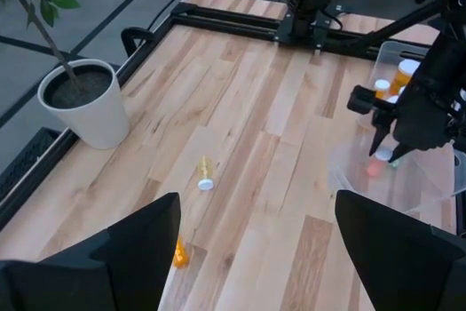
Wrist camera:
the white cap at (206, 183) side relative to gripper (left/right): left
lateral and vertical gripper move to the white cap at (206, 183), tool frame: left 5 cm and down 17 cm
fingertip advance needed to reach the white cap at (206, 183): 37 cm
